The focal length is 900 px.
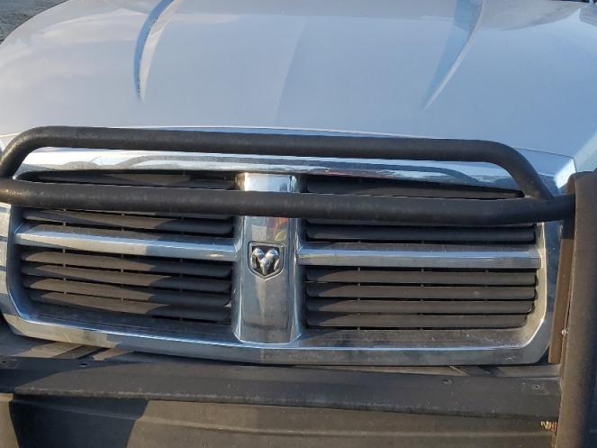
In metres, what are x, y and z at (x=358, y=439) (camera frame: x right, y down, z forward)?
(0.12, 0.43, 1.79)

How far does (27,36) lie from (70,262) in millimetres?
939

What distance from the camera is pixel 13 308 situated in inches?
77.1

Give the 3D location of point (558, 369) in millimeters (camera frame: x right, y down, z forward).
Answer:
(518, 288, 1788)

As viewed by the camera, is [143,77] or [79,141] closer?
[79,141]

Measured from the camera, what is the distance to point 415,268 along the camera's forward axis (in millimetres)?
1833

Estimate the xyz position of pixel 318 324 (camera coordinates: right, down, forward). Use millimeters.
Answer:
(41, 206, 1865)

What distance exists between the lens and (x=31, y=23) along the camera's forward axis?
2.82m

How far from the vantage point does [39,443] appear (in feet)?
6.31

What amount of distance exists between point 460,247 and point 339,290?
262mm

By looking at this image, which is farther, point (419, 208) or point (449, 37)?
point (449, 37)

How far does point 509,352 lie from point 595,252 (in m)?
0.31

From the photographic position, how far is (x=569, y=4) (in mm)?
2929

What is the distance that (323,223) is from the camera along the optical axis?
183 centimetres

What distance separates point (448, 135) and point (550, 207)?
27cm

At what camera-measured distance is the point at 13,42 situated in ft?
8.43

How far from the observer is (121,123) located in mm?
1915

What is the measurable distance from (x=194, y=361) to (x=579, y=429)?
788 mm

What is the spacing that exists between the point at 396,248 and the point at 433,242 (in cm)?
8

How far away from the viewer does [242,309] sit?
185 cm

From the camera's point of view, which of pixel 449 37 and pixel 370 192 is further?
pixel 449 37
